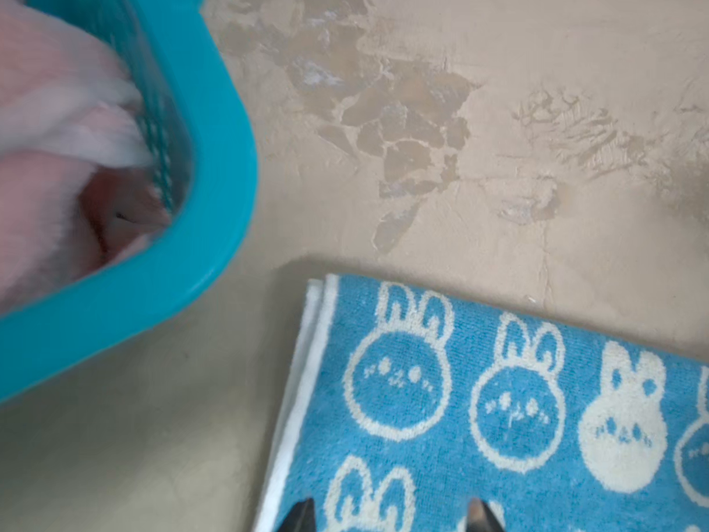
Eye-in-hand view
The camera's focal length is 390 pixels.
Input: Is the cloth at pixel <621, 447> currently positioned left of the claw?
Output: No
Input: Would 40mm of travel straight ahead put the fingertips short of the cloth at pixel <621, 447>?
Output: Yes
